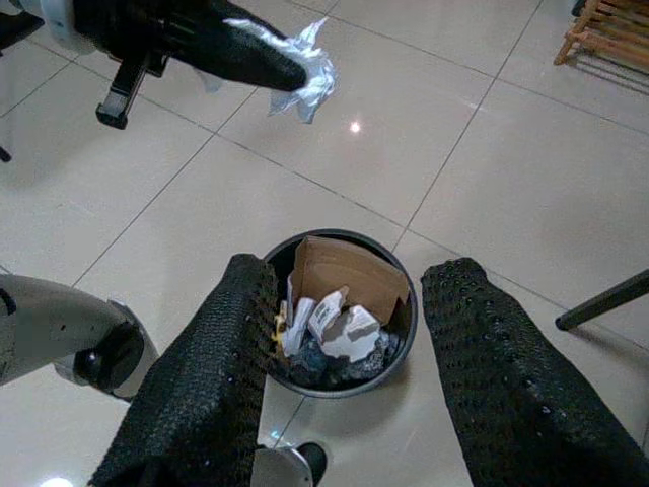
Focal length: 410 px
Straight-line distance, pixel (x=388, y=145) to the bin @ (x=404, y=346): 58.2 cm.
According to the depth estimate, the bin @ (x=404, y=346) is 56.0 cm from the camera.
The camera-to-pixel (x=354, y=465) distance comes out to 70.8 cm.
